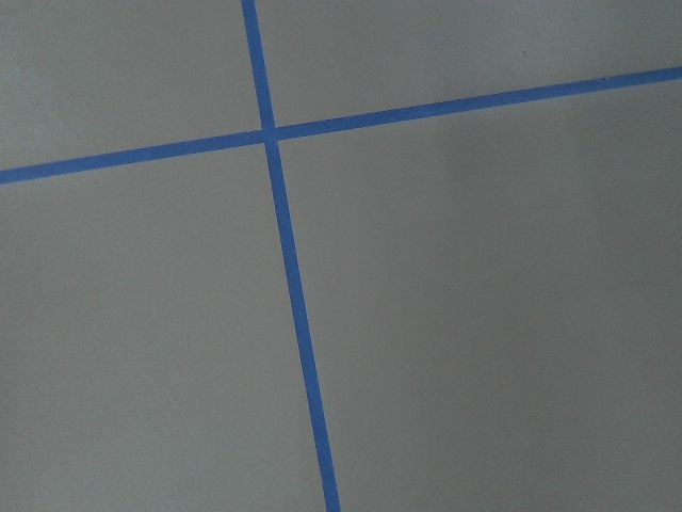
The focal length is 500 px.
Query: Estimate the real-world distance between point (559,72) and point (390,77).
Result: 134 millimetres
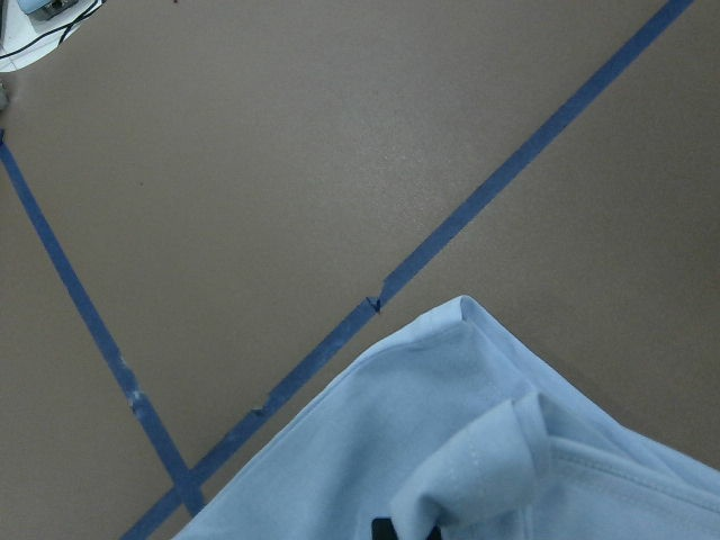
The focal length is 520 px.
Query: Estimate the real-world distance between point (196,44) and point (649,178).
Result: 326 millimetres
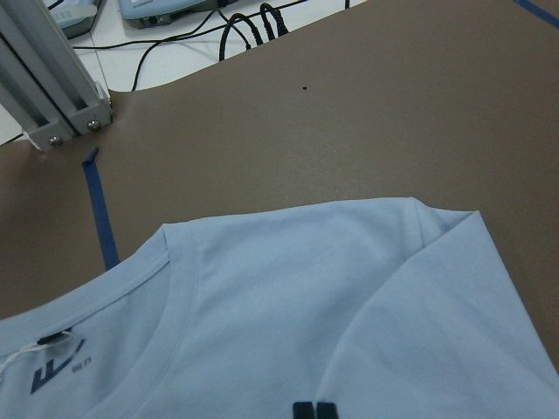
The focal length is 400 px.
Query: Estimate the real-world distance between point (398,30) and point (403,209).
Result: 195 millimetres
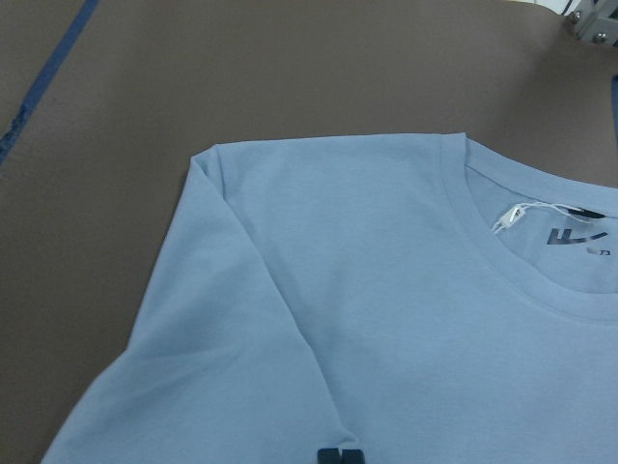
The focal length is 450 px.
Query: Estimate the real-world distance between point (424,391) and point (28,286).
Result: 214 millimetres
